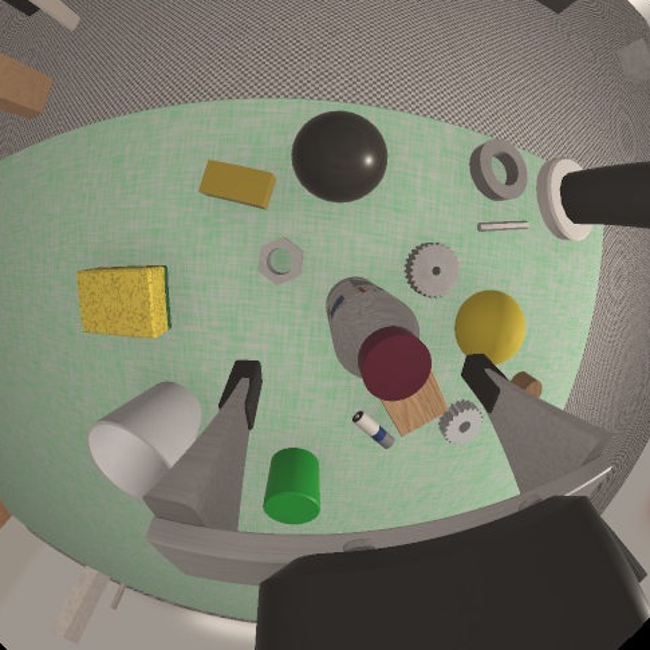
In terms of distance to the camera, between the ball at pixel 339,156 and the nut at pixel 268,271 the larger belongs to the nut.
The gear at pixel 425,266 lies at roughly 21.3 centimetres from the camera.
Comparing how far the battery at pixel 373,429 and the bottle at pixel 383,350 are from the camera, the nearer is the bottle.
Of the block at pixel 237,184 and the cylinder at pixel 292,487, the more distant from the viewpoint is the cylinder.
